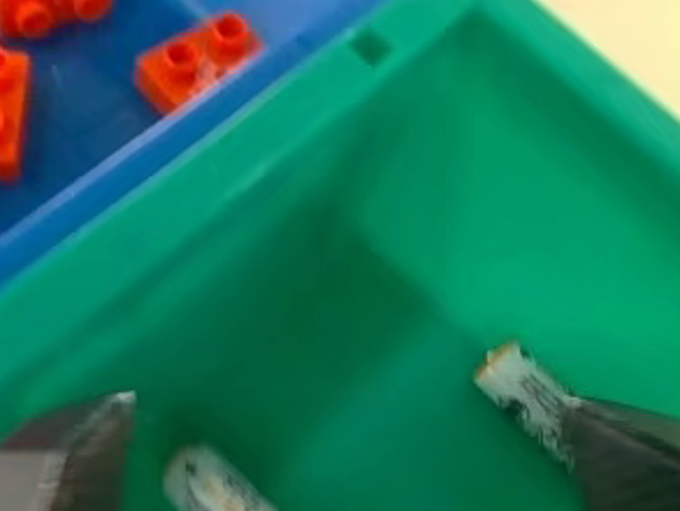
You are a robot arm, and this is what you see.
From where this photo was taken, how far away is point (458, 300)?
about 22.0 centimeters
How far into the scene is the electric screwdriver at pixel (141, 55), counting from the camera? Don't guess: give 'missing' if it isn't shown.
missing
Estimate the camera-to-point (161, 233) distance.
about 13.1 centimeters
